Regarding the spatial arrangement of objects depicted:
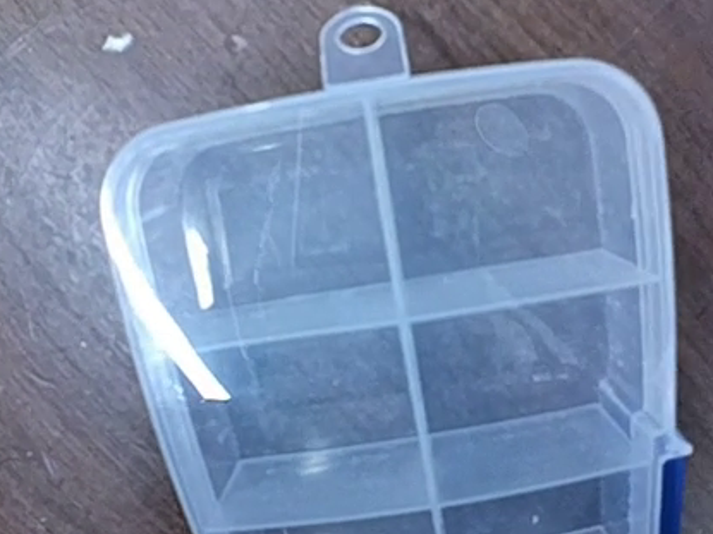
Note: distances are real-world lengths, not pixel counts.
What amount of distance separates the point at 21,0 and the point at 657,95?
10.1 centimetres

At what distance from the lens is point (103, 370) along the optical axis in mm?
89

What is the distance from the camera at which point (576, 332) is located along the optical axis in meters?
0.08

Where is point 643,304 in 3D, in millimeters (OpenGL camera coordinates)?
(39, -5, -73)

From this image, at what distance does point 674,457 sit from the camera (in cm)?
6.8

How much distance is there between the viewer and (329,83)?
7.8cm

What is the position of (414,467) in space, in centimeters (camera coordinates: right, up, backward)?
(0.8, -2.9, -8.0)

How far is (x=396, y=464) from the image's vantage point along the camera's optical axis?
0.08m

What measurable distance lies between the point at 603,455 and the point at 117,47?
0.09 m

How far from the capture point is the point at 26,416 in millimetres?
92

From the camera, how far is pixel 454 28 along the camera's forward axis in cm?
7.6

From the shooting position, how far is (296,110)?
76mm

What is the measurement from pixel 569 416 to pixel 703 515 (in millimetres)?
41

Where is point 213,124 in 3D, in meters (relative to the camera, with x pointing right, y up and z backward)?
(-0.020, 0.020, -0.077)

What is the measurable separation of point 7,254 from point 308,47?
60mm

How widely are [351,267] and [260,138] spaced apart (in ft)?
0.07

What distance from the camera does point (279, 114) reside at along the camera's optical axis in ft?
0.25

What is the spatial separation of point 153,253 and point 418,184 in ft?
0.12
